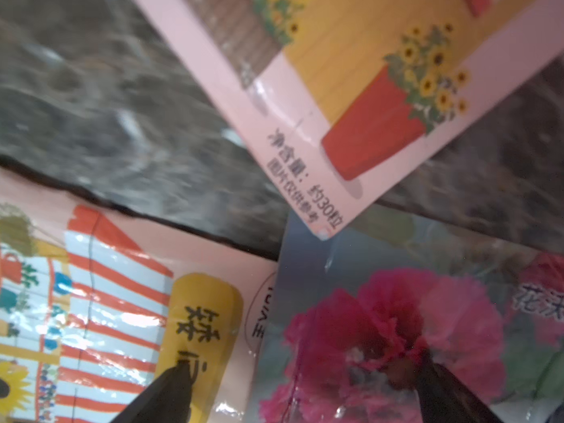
Measure how far point (47,52) and point (19,404) are from each other.
(1) 5.5 centimeters
(2) 2.8 centimeters
(3) 10.8 centimeters
Answer: 3
Is distance camera to point (397,257) smaller than 10 centimeters?
(1) Yes
(2) No
Answer: 1
Tell me the distance from the viewpoint to point (159,345).
(1) 8.7 centimeters
(2) 29.9 centimeters
(3) 16.1 centimeters
Answer: 1
How far is point (296,282) from me, looking through this camera?
(1) 5.5 centimeters
(2) 11.8 centimeters
(3) 8.1 centimeters
Answer: 3
What distance separates point (173,229) from the camera?
(1) 1.7 centimeters
(2) 7.9 centimeters
(3) 3.7 centimeters
(4) 17.0 centimeters
Answer: 2
